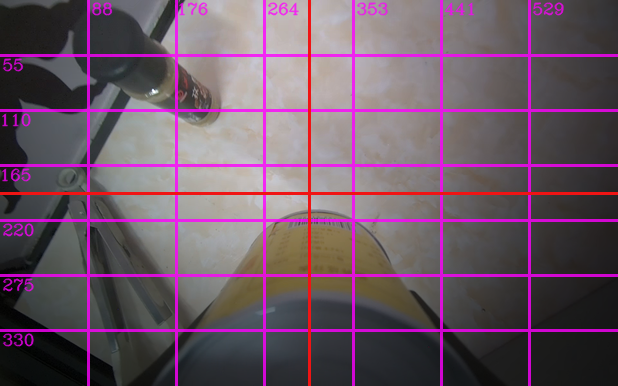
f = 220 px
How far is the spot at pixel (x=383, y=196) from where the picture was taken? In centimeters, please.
23cm
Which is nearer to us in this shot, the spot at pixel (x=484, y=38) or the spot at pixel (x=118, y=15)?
The spot at pixel (x=118, y=15)
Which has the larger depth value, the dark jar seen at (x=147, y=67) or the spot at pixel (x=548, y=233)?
The spot at pixel (x=548, y=233)
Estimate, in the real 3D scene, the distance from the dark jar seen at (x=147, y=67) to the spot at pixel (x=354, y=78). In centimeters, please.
18cm
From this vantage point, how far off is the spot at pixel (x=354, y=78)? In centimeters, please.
23cm
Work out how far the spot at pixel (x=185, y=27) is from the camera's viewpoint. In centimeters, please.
23cm
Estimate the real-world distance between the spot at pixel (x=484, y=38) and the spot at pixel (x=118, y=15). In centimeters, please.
33cm
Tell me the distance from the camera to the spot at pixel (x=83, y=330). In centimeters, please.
22cm
